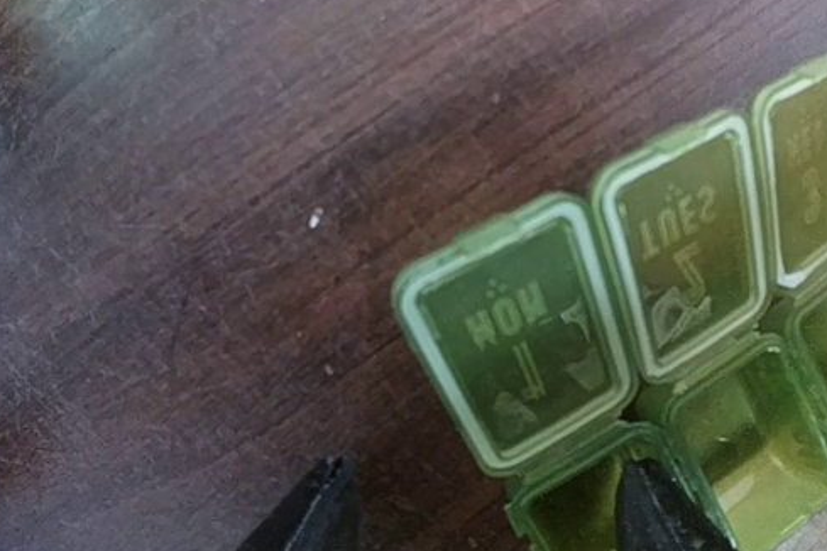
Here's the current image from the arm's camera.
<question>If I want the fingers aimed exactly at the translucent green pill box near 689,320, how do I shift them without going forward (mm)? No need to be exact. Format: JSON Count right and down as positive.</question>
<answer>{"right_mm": 32, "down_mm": -32}</answer>
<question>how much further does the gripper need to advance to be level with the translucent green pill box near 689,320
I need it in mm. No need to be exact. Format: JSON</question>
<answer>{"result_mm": 9}</answer>
